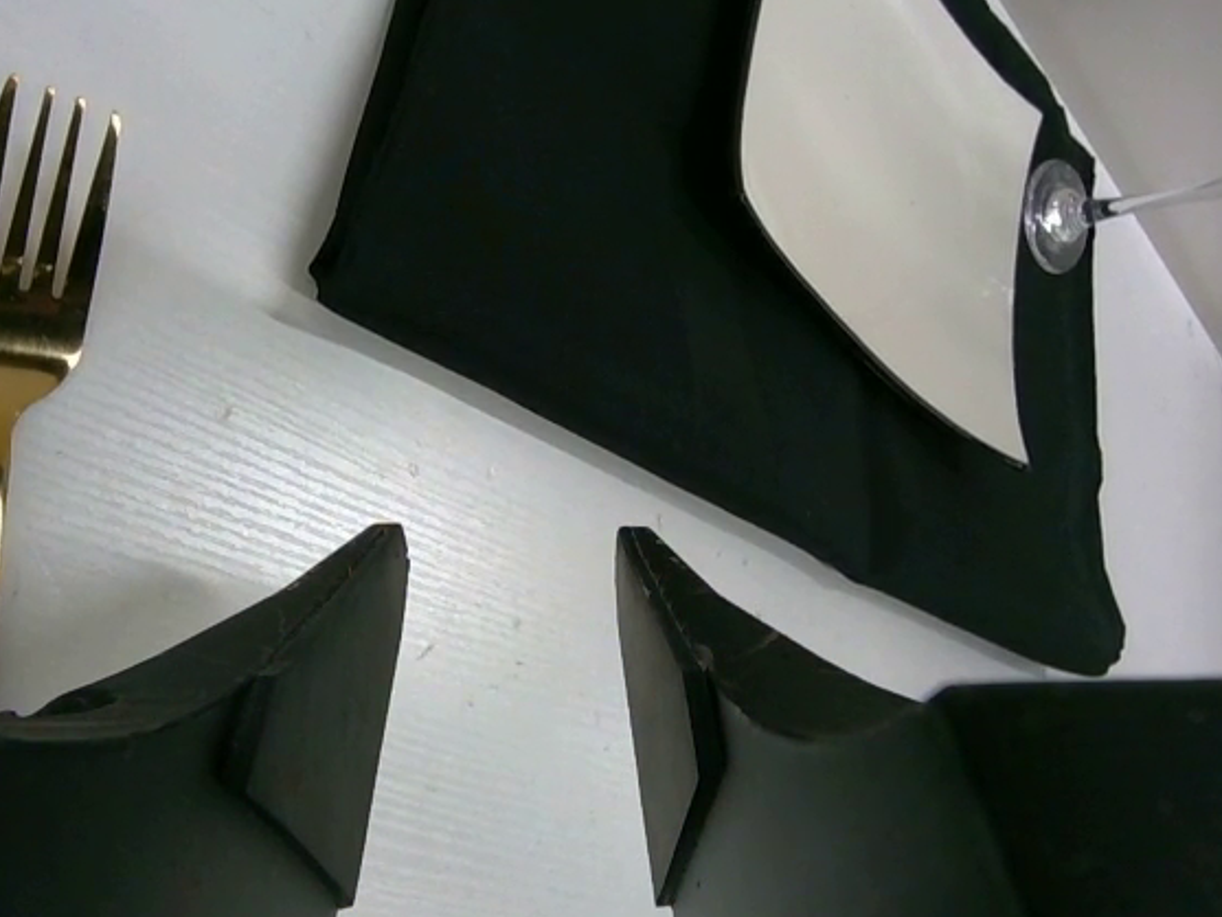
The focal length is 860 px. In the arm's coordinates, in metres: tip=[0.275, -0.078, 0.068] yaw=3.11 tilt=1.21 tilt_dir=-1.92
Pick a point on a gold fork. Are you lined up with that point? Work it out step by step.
Gold fork: pixel (1, 352)
Going straight down, the gripper lands at: (351, 568)
Error right in the picture ~ -0.075 m
Error up in the picture ~ 0.037 m
Picture right, in the arm's axes = (cos(yaw), sin(yaw)) = (cos(3.11), sin(3.11)) = (-1.000, 0.032)
Picture up, in the arm's axes = (-sin(yaw), cos(yaw)) = (-0.032, -1.000)
Move = error right * picture right + error up * picture up = -0.075 * (-1.000, 0.032) + 0.037 * (-0.032, -1.000) = (0.074, -0.039) m
Target = tip + move = (0.275, -0.078) + (0.074, -0.039) = (0.349, -0.117) m
Distance to move = sqrt(0.074**2 + (-0.039)**2) = 0.084 m
Lined up (within 0.02 m)? 0.084 >= 0.02, so no
